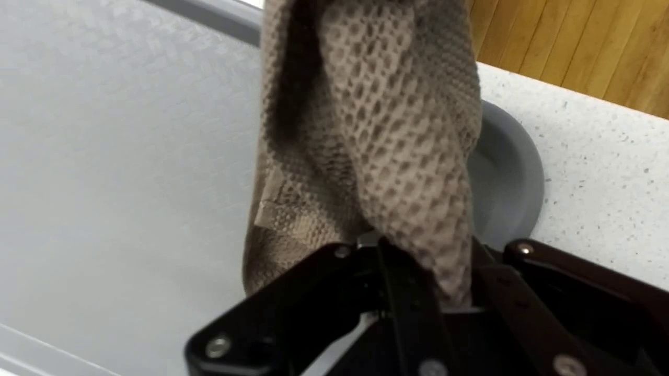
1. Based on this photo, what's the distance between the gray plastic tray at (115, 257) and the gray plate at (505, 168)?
274 millimetres
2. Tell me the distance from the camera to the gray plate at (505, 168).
233 millimetres
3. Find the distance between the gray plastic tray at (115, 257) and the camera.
277 millimetres
